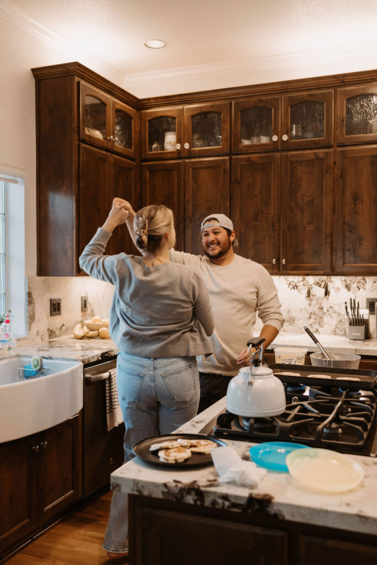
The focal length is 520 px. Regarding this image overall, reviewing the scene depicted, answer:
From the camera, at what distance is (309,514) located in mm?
927

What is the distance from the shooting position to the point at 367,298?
384 cm

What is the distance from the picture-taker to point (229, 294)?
261 centimetres

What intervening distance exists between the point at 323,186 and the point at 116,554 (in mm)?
2618

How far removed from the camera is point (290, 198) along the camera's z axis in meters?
3.68

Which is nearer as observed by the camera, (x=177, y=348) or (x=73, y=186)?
(x=177, y=348)

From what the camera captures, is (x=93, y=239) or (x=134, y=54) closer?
(x=93, y=239)

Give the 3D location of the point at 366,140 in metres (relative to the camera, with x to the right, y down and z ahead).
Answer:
(1.20, -0.95, 3.47)

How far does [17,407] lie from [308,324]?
7.82ft

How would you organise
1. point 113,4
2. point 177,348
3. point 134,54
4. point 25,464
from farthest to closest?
point 134,54
point 113,4
point 25,464
point 177,348

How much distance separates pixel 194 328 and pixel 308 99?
7.57 feet

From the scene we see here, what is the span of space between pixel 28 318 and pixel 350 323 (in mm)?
2197

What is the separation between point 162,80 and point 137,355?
9.97ft

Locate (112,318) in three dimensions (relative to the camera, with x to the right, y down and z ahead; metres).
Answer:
(-0.30, 0.14, 2.05)

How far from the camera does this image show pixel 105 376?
3.01 m

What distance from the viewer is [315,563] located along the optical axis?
98 cm

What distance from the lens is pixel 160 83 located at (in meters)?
4.30

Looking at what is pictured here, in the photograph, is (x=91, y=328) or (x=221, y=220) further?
(x=91, y=328)

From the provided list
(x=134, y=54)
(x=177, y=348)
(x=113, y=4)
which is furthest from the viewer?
(x=134, y=54)

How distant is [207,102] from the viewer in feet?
12.7

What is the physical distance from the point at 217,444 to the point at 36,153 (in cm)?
267

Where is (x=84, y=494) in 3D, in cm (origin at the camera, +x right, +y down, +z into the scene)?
(-59, 121, 295)

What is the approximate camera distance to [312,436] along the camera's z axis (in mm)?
1246
